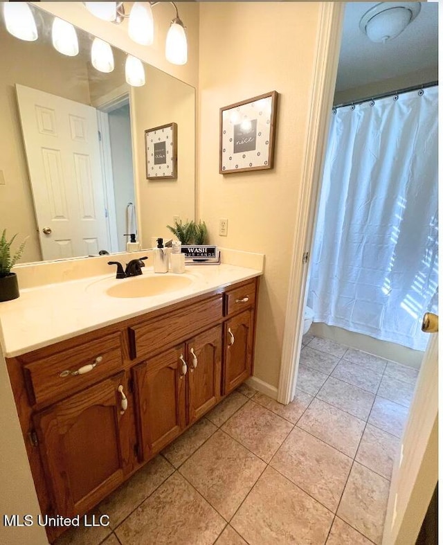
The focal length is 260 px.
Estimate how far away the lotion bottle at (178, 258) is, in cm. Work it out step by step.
Endpoints: (177, 240), (177, 273)
Actual size ≈ 18.3 cm
Size in pixels = 273 - 240 = 33 px
Distance = focal length * actual size / size in pixels = 260 * 18.3 / 33 = 144.2 cm
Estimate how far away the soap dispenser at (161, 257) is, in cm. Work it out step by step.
Endpoints: (161, 237), (160, 273)
Actual size ≈ 19.8 cm
Size in pixels = sqrt((161 - 160)^2 + (273 - 237)^2) = 36 px
Distance = focal length * actual size / size in pixels = 260 * 19.8 / 36 = 143.0 cm
